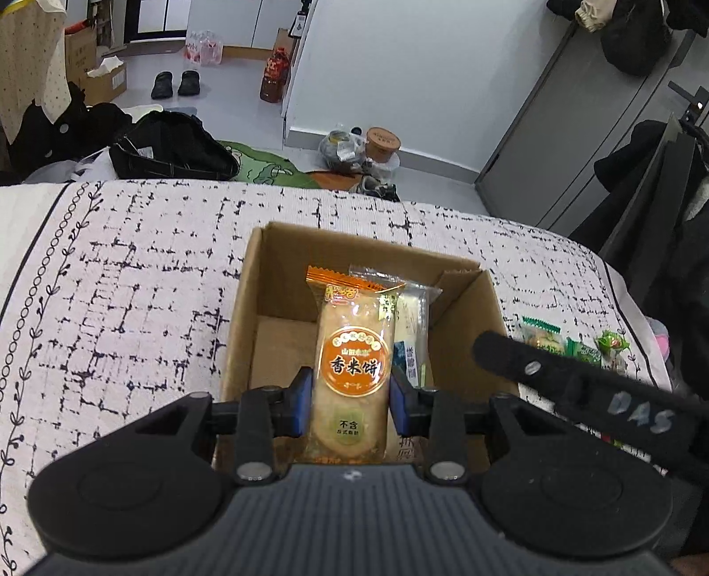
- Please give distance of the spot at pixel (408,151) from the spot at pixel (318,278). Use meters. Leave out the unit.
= 1.329
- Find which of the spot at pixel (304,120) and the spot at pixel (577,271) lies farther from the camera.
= spot at pixel (304,120)
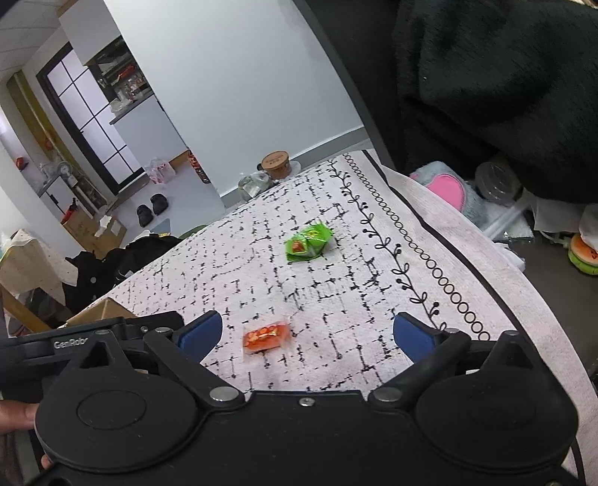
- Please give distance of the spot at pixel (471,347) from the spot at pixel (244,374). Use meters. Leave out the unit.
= 0.247
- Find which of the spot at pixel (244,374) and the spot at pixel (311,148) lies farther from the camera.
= spot at pixel (311,148)
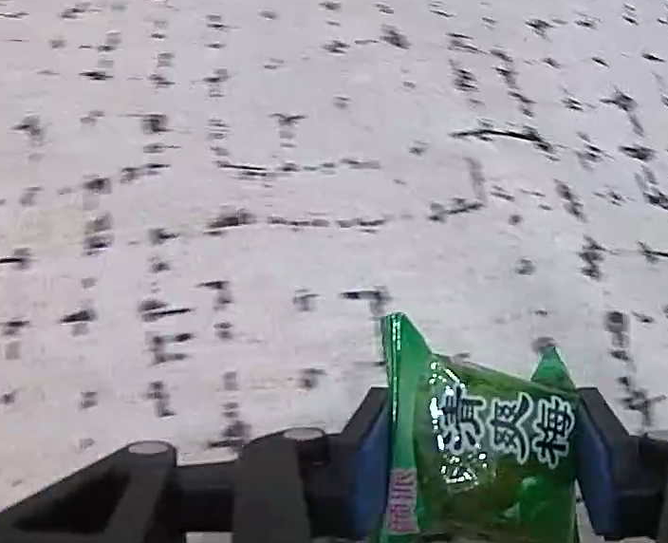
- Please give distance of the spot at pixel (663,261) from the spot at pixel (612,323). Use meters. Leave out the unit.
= 0.031
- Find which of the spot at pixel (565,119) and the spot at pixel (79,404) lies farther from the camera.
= spot at pixel (565,119)
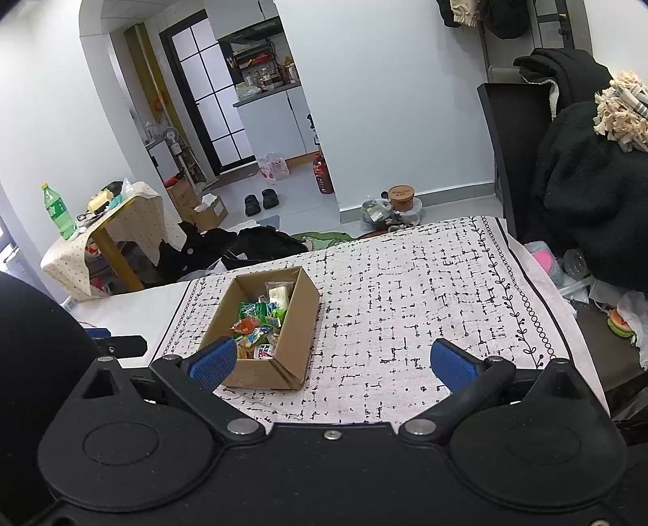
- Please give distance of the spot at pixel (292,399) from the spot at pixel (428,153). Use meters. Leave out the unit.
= 1.410
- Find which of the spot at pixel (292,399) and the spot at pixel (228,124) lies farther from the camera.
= spot at pixel (228,124)
